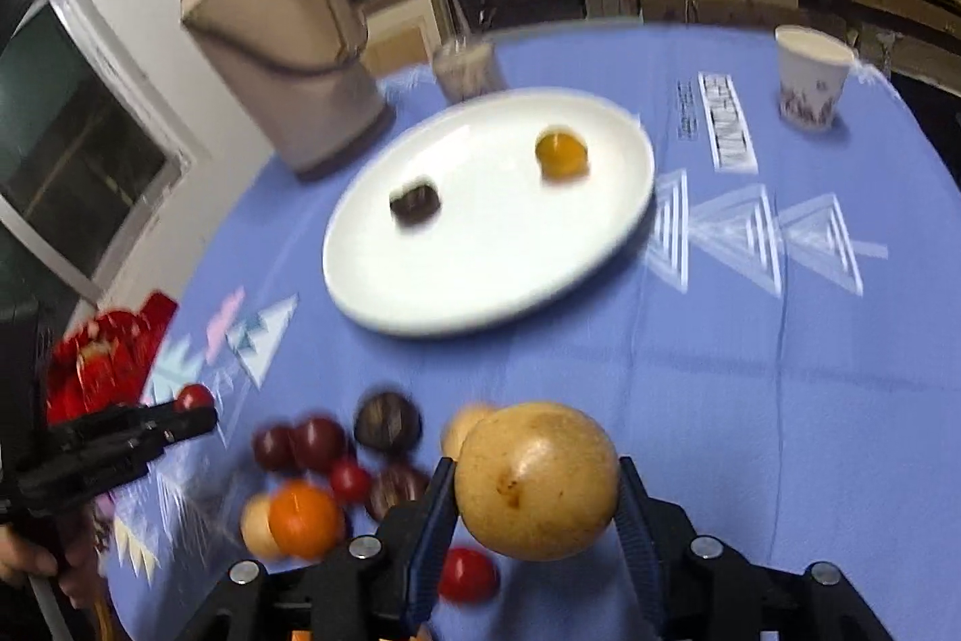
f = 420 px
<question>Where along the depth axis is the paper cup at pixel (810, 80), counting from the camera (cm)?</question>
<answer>22.0 cm.</answer>
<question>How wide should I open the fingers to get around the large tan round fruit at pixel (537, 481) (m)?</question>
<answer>0.042 m.</answer>
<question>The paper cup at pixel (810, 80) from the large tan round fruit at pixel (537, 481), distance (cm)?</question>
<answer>36.6 cm.</answer>
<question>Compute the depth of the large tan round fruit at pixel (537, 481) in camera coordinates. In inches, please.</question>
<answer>3.7 in.</answer>
